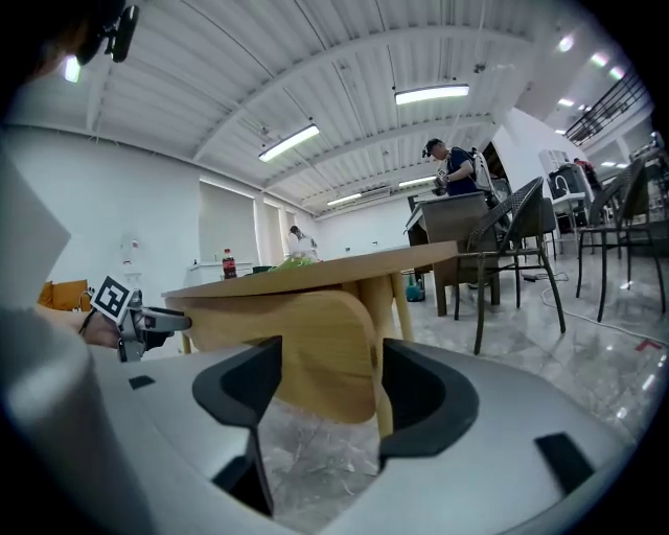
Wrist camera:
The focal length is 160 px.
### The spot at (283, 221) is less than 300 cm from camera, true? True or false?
false

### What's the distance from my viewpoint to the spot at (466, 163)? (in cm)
100 cm

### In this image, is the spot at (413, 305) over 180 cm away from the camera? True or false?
false

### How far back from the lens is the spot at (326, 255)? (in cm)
596 cm

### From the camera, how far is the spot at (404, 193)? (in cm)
484 cm

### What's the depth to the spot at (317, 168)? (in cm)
361 cm

